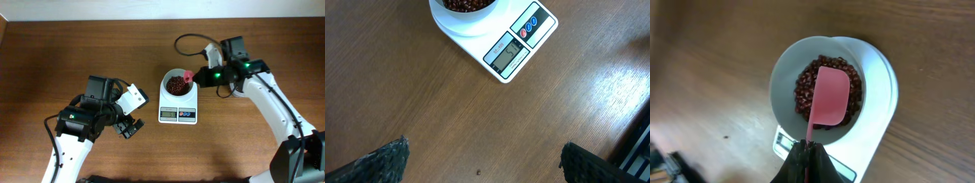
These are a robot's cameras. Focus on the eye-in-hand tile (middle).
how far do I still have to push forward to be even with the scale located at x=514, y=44 The remaining forward travel before the fingers are even with the scale located at x=514, y=44 is 22.6 cm.
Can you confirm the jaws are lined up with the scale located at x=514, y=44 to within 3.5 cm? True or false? false
